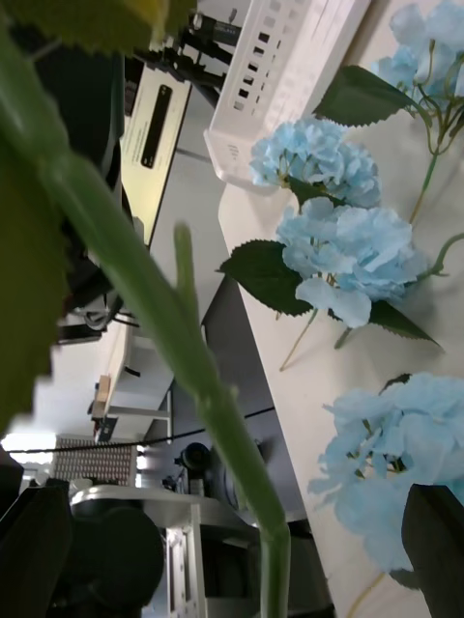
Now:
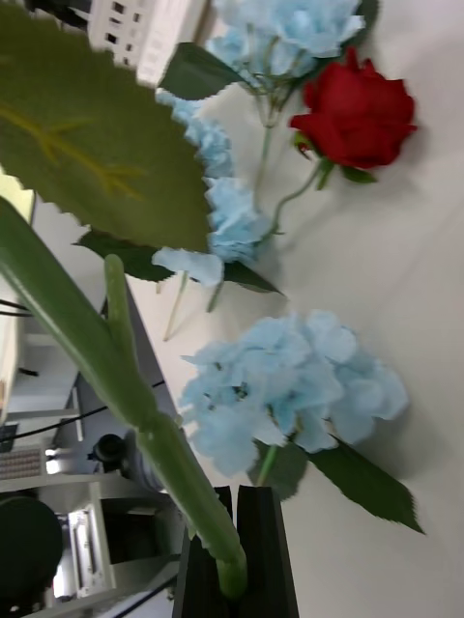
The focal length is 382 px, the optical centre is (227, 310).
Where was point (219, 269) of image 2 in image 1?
[368, 310]
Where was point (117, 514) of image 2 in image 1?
[212, 540]
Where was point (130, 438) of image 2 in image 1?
[214, 450]
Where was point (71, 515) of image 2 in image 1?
[168, 531]
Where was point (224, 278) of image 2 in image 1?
[370, 319]
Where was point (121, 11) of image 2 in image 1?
[266, 40]
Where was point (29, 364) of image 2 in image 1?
[133, 364]
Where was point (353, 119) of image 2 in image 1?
out of view
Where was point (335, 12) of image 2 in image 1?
out of view
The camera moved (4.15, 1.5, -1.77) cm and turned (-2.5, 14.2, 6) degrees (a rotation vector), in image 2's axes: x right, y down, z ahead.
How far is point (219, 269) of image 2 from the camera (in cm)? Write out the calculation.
In image 1: (368, 310)
Lens distortion: small
Without the rotation = (368, 310) rotated by (2.5, -14.2, -6) degrees = (266, 285)
Disparity in x = 266 - 219 = 47 px
Pixels from centre = 266 - 227 = 39 px
Depth = (focal length * move right - pixels from centre * move ahead) / disparity = (382 * 4.15 - 39 * (-1.77)) / 47 = (1585.3 - (-69.03)) / 47 = 1654.33 / 47 = 35.2 cm
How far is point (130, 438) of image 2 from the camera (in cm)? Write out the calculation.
In image 1: (214, 450)
Lens distortion: small
Without the rotation = (214, 450) rotated by (2.5, -14.2, -6) degrees = (132, 442)
Disparity in y = 442 - 438 = 4 px, too small to triangulate
Depth ~ 274.4 cm
